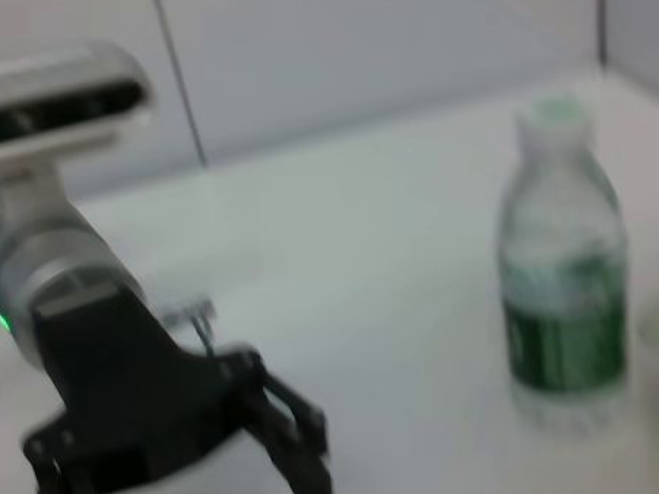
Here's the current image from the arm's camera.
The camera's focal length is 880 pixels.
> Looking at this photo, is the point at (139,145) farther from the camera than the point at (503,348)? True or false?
True.
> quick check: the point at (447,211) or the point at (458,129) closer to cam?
The point at (447,211).
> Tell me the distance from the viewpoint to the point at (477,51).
About 847 millimetres.
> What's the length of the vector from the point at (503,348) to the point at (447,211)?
About 175 millimetres.
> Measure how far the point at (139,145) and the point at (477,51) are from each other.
About 332 millimetres.
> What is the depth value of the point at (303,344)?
About 562 millimetres.
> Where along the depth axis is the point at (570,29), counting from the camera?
About 852 millimetres.
